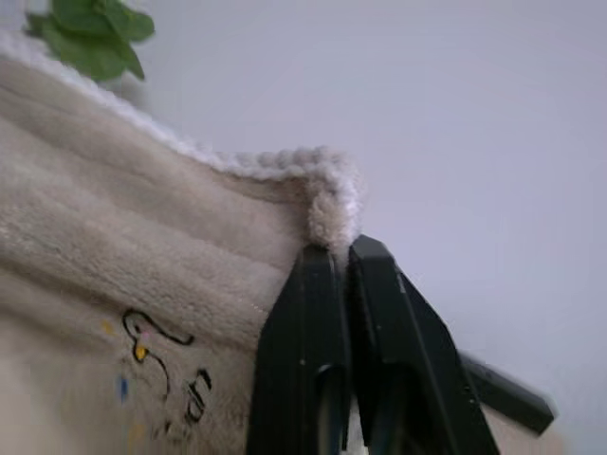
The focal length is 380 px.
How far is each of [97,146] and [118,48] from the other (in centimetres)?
40.7

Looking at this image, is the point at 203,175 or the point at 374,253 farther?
the point at 203,175

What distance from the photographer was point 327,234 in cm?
8.7

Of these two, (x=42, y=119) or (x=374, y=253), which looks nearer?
(x=374, y=253)

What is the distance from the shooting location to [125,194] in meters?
0.113

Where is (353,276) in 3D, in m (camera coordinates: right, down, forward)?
(0.011, 0.010, 0.078)

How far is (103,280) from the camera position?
102 millimetres

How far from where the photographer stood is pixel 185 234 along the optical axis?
10.7 cm

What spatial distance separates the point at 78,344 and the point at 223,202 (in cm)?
6.7

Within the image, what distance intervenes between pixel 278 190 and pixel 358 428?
64 millimetres

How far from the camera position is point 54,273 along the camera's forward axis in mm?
106

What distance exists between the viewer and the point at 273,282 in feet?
0.316

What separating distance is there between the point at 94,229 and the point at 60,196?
0.017 m

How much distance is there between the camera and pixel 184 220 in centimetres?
10.9

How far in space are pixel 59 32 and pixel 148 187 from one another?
432mm

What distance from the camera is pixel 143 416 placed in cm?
10.9

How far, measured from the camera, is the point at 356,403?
0.070 meters

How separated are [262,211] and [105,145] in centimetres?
5.8

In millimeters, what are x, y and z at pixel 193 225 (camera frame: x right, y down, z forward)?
(-31, 0, 108)

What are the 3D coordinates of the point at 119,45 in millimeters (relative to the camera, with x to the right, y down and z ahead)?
(-220, -219, 446)
